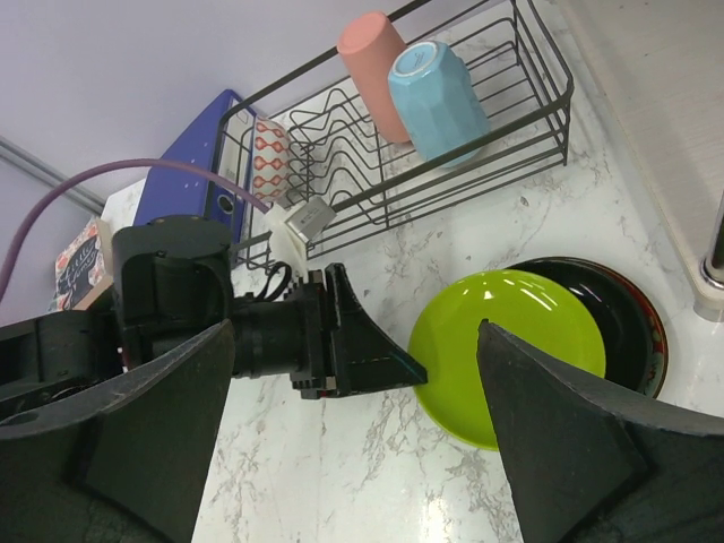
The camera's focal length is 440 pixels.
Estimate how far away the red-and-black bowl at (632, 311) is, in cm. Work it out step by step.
True span: about 12.3 cm
Edges: (555, 256), (663, 380)
Span in the image = sqrt((663 - 555)^2 + (380 - 256)^2) = 164 px
Depth = focal length * true span / span in the image = 440 * 12.3 / 164 = 33.0 cm
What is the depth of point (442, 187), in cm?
50.6
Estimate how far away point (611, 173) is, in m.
0.414
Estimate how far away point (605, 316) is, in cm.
34.9
